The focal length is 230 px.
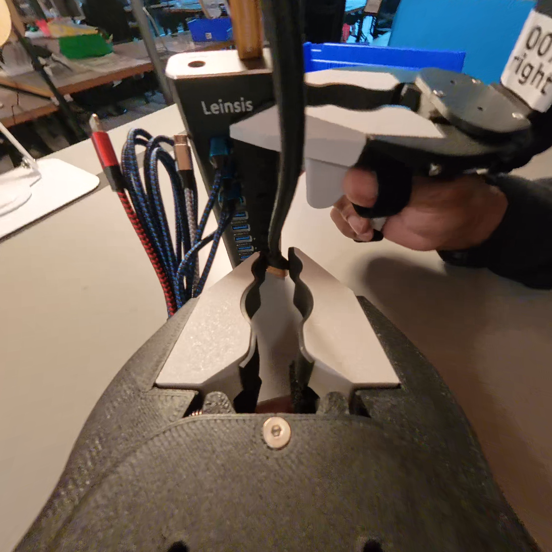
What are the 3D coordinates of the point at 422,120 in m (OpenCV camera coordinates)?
(0.074, -0.079, 0.117)

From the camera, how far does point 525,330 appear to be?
194 mm

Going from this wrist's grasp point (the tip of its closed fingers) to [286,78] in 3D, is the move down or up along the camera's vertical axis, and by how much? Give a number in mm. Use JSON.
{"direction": "up", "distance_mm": 28}

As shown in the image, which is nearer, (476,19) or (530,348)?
(530,348)

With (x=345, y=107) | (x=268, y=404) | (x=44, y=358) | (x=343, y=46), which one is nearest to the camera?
(x=345, y=107)

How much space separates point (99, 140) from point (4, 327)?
22.6cm

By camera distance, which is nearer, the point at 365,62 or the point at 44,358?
the point at 44,358

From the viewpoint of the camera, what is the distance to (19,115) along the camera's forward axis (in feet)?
3.430

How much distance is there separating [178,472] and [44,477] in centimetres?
18.4

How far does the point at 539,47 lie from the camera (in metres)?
0.116

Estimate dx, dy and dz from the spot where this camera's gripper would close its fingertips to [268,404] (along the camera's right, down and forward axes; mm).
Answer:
(-5, 108, 14)

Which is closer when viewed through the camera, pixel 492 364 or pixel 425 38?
pixel 492 364

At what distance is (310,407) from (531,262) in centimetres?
21.6

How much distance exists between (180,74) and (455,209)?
6.75 inches

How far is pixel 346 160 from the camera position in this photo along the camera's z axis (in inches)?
4.52

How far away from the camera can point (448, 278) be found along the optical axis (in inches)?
9.04

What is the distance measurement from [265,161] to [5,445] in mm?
253

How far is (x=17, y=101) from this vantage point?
45.57 inches

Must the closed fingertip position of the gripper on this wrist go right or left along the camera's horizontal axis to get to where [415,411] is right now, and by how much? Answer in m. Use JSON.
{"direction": "right", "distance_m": 0.035}

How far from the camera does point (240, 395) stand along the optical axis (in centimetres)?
17.0

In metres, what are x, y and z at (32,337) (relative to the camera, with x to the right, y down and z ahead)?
(-0.214, 0.054, 0.204)

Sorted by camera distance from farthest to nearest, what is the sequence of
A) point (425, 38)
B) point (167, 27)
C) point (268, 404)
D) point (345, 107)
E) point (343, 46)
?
point (167, 27) > point (425, 38) > point (343, 46) > point (268, 404) > point (345, 107)

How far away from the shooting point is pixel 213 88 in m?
0.102

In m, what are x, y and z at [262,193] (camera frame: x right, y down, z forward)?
(-0.009, -0.055, 0.153)

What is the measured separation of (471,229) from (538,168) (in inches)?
12.43

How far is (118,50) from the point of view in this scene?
1.657m

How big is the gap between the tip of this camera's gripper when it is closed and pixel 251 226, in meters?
0.038
